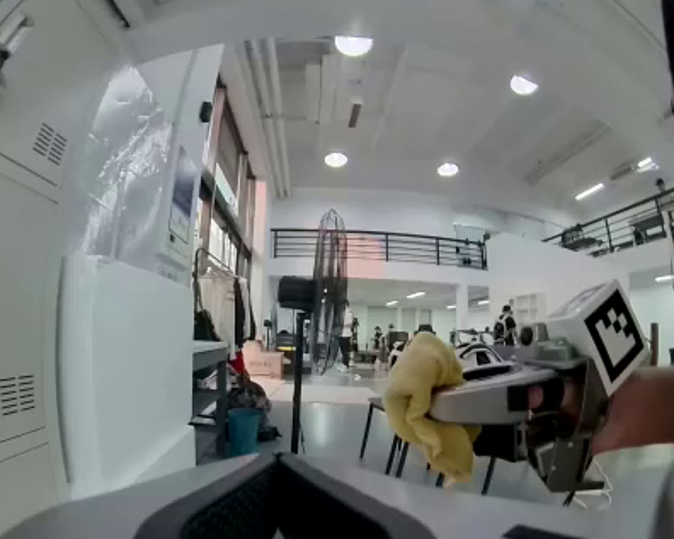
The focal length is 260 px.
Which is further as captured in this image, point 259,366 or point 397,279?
point 397,279

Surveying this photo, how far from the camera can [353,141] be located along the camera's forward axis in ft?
15.74

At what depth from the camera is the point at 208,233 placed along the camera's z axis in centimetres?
257.6

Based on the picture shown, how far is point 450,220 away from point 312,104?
3593mm

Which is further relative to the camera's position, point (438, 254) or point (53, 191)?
point (438, 254)

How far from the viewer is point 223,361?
145.3 centimetres

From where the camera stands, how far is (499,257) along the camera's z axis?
5.24m

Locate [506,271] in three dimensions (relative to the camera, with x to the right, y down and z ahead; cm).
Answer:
(337.8, -8.8, 503.0)

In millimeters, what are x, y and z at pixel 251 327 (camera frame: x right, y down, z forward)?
(-839, 560, 2397)

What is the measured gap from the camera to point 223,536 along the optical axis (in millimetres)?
47

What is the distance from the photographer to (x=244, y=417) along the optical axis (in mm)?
1411

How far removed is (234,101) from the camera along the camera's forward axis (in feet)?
11.04

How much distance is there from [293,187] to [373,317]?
10.667ft

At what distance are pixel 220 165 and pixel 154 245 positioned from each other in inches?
118.00

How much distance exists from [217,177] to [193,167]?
52.56 inches

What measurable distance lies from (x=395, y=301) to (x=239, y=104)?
14.747 feet

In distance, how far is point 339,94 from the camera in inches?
150.09

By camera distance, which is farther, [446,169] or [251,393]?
[446,169]

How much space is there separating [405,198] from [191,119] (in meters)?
4.78

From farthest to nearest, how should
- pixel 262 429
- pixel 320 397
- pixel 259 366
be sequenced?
1. pixel 259 366
2. pixel 320 397
3. pixel 262 429

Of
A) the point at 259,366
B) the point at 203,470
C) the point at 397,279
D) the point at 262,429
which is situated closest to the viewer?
the point at 203,470

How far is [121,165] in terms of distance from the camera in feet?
1.91

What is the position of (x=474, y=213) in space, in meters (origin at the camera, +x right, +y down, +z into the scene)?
(3.100, -1.331, 5.915)
